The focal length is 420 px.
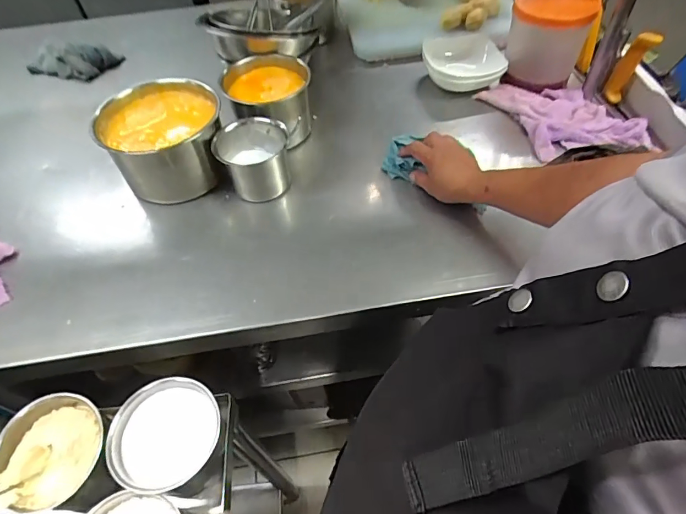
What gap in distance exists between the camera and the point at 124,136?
671mm

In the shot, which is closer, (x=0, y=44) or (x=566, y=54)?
(x=566, y=54)

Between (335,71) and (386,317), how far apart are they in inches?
25.25

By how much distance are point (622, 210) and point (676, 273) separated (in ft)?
0.205

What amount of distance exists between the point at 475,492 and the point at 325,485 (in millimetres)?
1179

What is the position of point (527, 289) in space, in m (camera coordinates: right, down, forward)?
(0.107, 0.019, 0.246)

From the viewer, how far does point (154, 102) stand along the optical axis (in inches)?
28.13

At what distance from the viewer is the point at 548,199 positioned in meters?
0.496

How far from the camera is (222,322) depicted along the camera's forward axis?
0.562 meters

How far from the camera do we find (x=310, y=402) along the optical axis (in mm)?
1087

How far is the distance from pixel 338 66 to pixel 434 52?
0.702ft

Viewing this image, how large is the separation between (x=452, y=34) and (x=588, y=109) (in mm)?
352

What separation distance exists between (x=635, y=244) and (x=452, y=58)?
32.25 inches

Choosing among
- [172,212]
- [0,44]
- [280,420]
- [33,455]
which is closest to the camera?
[33,455]

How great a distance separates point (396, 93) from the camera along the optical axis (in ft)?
3.396

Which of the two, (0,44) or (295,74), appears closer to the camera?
(295,74)

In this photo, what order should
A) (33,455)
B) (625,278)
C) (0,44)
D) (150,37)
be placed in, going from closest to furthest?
(625,278)
(33,455)
(150,37)
(0,44)

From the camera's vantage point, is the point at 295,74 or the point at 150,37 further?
the point at 150,37

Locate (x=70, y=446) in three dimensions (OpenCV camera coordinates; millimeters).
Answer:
(-302, 211, 471)

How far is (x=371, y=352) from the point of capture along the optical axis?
857 millimetres

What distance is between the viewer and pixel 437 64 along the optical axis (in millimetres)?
872

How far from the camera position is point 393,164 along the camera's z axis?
2.350ft

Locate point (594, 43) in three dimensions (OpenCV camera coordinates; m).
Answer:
(0.498, -0.422, 0.840)
